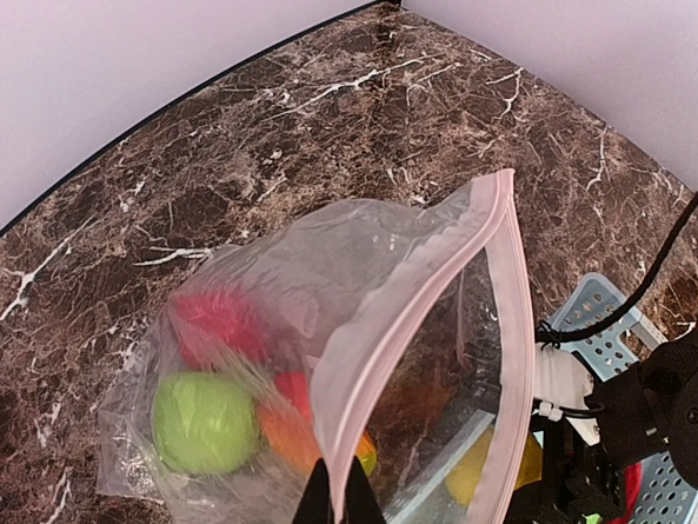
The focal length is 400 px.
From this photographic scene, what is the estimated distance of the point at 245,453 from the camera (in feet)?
0.765

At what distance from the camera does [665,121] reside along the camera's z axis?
0.515 meters

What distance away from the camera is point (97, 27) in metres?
0.333

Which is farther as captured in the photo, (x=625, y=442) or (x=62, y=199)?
(x=62, y=199)

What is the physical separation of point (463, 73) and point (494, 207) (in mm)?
518

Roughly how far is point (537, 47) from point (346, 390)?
0.751 meters

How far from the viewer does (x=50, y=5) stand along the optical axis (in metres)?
0.270

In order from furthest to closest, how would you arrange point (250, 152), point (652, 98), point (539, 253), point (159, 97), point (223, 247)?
point (652, 98)
point (159, 97)
point (250, 152)
point (539, 253)
point (223, 247)

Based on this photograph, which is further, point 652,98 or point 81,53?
point 652,98

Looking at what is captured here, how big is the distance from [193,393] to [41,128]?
0.361m

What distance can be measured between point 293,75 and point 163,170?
0.227 meters

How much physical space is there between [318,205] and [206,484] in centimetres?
27.7

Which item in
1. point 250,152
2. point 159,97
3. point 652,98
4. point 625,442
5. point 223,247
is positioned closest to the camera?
point 625,442

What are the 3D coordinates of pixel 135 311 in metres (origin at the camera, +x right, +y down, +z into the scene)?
(-0.192, 0.045, 0.329)

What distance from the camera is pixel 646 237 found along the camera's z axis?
43.7 centimetres

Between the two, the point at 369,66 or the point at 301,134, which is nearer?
the point at 301,134

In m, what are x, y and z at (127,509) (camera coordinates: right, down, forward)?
(-0.173, 0.198, 0.245)

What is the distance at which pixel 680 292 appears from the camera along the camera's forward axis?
39.9 centimetres

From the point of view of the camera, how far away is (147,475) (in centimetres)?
26.2

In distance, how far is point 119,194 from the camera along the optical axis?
389 mm

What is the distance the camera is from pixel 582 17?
1.669 ft

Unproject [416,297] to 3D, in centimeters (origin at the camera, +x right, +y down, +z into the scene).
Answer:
(1.6, 0.8, 9.6)

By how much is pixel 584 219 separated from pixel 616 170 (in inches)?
5.71
